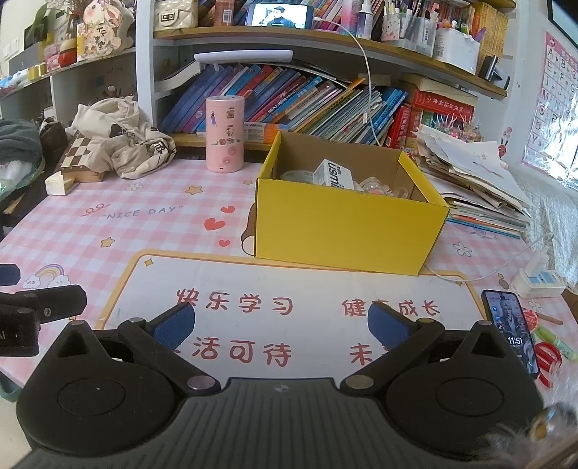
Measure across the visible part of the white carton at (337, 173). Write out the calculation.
Real span ~ 6.2 cm
Edges: (314, 170), (352, 176)
Span in pixels = sqrt((352 - 314)**2 + (176 - 170)**2) = 38 px
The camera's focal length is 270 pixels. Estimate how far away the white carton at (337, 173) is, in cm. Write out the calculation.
Depth = focal length * real span / span in pixels = 270 * 6.2 / 38 = 44.1 cm
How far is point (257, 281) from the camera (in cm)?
33.2
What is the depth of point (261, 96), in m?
0.610
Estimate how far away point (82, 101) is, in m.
0.694
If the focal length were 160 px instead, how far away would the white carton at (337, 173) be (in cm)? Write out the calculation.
Depth = focal length * real span / span in pixels = 160 * 6.2 / 38 = 26.1 cm
